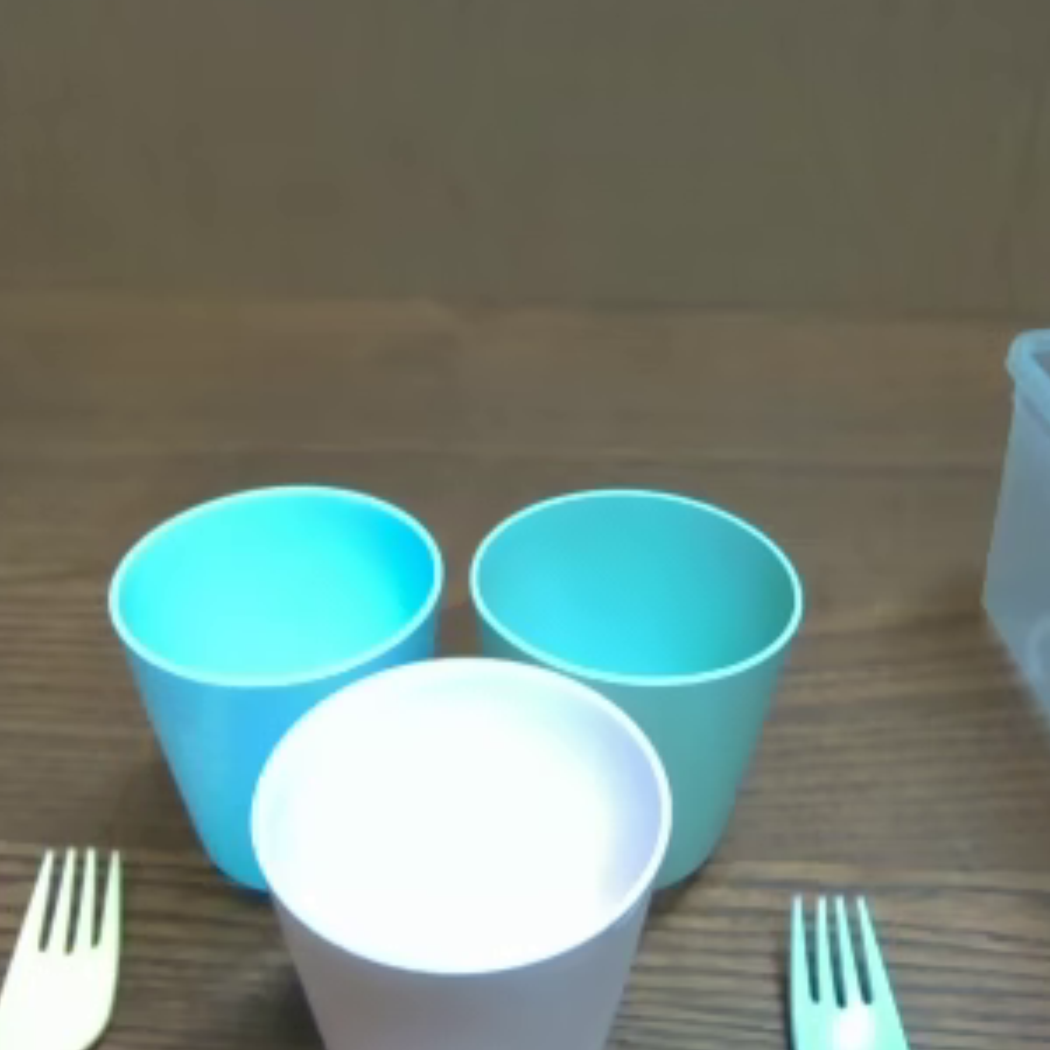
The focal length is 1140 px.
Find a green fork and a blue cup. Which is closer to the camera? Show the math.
Green fork: at (845, 1030), depth ≈ 25.7 cm
Blue cup: at (278, 589), depth ≈ 30.2 cm
Comparison: 25.7 < 30.2
Answer: green fork
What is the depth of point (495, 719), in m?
0.24
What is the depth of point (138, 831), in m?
0.31
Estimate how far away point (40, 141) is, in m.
0.57
